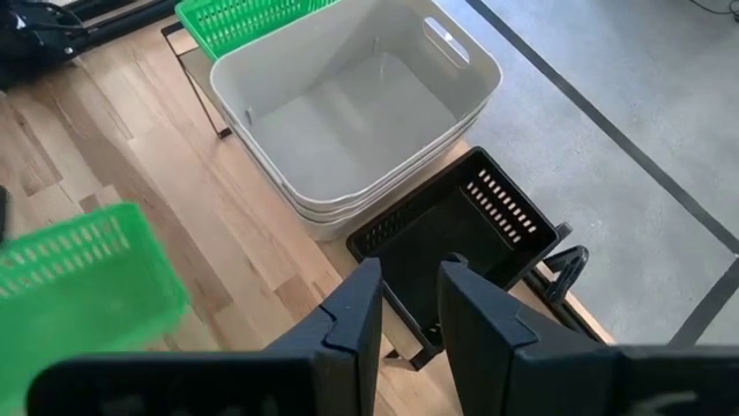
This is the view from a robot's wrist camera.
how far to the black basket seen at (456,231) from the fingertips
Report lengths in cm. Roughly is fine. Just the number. 27
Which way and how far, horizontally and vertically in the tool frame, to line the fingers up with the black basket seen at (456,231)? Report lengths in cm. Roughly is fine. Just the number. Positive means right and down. (7, 9)
